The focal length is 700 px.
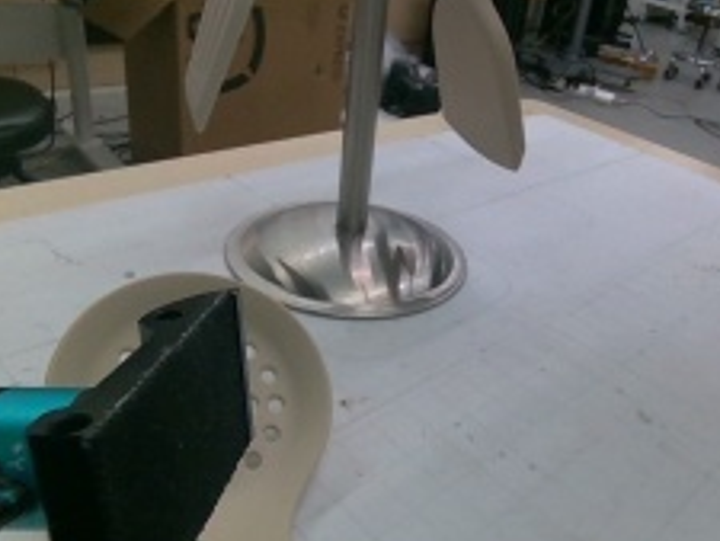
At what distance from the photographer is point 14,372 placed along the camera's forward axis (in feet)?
1.059

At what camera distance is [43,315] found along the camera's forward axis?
0.363m

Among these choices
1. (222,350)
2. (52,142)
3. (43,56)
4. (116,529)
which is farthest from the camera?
(52,142)

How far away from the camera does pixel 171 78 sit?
1759 mm

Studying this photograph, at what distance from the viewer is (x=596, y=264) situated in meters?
0.464

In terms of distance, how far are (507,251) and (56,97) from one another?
6.943 feet

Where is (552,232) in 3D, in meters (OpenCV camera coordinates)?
(0.142, -0.028, 0.501)

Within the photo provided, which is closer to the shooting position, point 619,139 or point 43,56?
point 619,139

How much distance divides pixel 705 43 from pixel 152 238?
16.542ft

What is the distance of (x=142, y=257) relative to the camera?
418 mm

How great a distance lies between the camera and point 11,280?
0.387 metres

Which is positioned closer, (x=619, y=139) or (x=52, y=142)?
(x=619, y=139)

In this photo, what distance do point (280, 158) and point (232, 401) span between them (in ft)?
1.633

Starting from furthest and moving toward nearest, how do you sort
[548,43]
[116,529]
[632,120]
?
[548,43] → [632,120] → [116,529]

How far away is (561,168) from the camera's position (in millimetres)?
620

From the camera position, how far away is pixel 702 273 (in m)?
0.467

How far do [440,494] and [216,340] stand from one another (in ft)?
0.699

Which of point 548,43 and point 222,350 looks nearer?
point 222,350

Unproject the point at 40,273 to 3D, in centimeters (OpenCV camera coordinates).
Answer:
(-16.9, 0.2, 39.6)

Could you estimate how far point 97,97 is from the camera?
257.9cm

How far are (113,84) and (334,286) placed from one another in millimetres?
2534

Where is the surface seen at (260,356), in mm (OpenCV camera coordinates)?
(-40, 36, 294)
